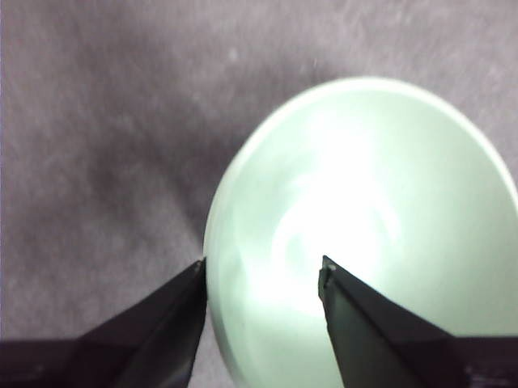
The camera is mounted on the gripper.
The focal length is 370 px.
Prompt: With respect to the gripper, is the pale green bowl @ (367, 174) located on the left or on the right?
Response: Right

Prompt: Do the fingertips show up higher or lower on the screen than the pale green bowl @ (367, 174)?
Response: Lower

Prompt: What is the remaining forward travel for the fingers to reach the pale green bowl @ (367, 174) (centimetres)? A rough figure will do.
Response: 7 centimetres

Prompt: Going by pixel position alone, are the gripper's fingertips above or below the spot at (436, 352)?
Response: Above

